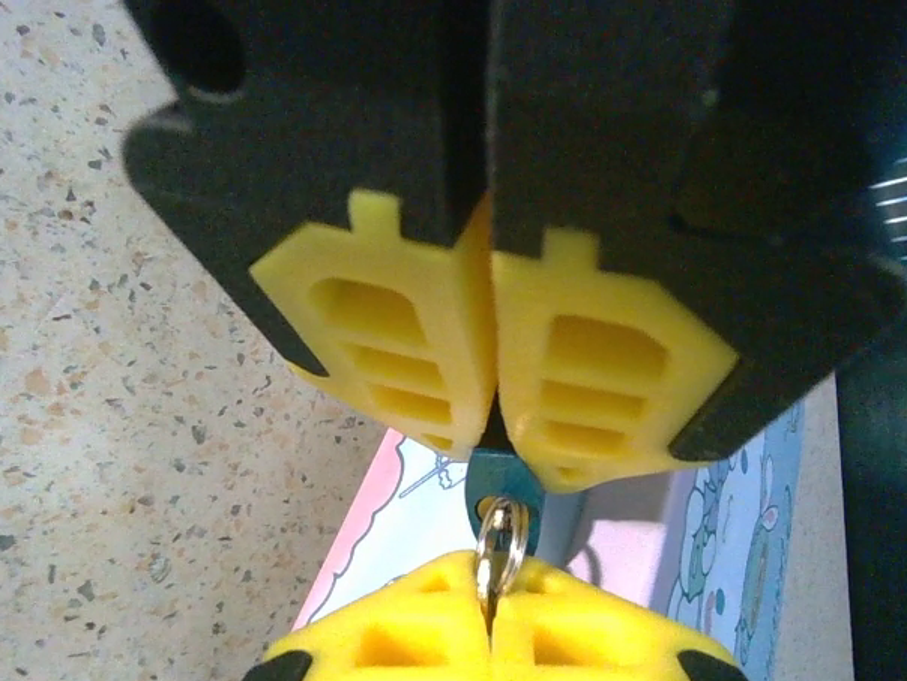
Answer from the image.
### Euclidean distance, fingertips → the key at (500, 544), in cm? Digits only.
1.2

